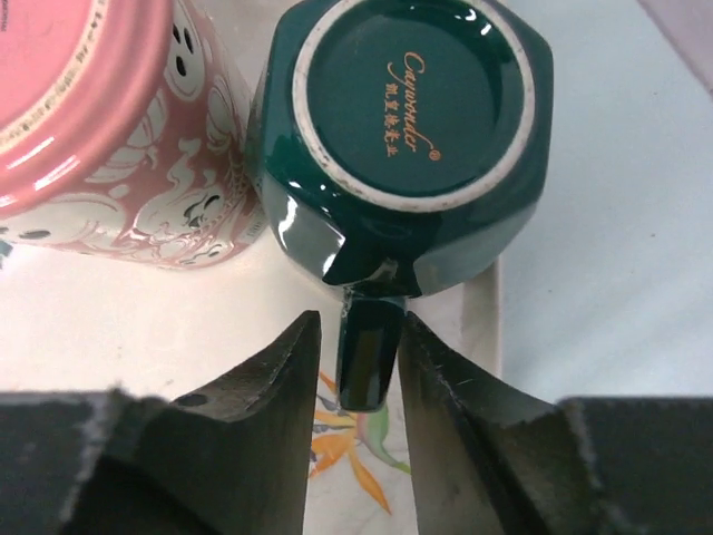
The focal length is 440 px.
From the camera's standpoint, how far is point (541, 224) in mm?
198

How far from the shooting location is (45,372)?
0.192 meters

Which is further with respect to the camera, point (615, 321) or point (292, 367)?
point (615, 321)

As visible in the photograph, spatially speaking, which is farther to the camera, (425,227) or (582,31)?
(582,31)

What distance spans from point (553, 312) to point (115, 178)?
6.99 inches

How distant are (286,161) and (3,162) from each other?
0.050m

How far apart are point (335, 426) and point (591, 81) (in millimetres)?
196

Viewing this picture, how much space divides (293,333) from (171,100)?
62mm

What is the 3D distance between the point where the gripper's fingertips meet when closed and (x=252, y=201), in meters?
0.060

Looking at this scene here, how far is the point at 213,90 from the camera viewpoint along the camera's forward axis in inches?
4.30

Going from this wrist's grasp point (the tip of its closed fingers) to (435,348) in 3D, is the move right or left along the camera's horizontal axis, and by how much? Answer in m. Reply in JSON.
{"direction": "right", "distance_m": 0.019}

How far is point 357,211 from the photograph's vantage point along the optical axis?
3.27 inches

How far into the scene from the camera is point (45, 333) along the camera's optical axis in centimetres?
19.3

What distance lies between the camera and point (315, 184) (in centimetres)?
8.3

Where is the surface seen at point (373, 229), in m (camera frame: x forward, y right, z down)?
(0.084, 0.002, -0.008)

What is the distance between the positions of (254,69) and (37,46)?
0.131m

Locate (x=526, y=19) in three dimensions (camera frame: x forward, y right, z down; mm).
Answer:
(204, 78, -119)

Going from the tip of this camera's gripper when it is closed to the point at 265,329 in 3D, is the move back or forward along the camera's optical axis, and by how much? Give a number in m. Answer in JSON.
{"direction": "forward", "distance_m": 0.042}

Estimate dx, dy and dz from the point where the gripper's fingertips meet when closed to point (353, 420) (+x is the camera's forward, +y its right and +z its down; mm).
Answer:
(39, -2, 48)

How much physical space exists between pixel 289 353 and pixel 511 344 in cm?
12.6

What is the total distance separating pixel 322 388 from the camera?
3.30 inches

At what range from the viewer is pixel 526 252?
7.78 inches

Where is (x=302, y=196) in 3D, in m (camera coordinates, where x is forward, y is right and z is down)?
(0.084, -0.011, -0.014)

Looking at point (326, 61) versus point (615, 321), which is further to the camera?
point (615, 321)

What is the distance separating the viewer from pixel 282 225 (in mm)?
93
